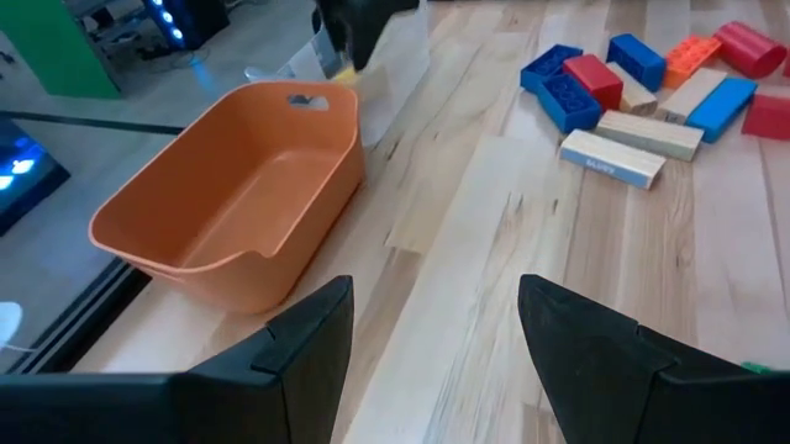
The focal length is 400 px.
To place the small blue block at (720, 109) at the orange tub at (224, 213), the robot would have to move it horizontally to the left in the image.
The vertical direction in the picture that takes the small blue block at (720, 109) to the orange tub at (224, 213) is down.
